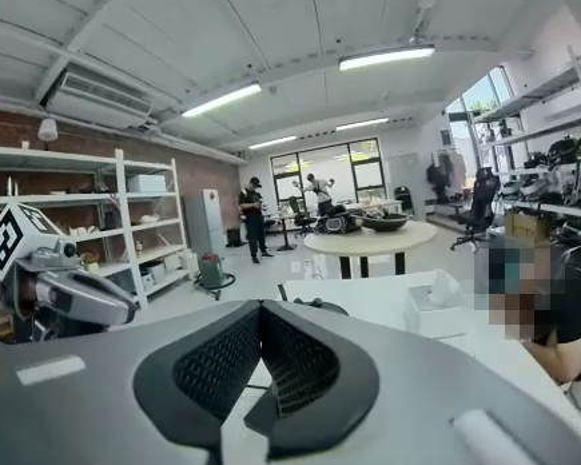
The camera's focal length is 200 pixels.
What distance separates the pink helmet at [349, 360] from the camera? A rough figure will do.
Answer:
I can't tell, because I don't see any pink helmet.
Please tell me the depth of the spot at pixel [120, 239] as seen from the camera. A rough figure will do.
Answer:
around 2.3 metres
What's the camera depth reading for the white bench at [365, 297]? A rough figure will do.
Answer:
around 0.6 metres
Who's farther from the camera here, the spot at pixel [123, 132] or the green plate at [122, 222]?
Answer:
I'd need a view that shows the green plate, and this one doesn't.
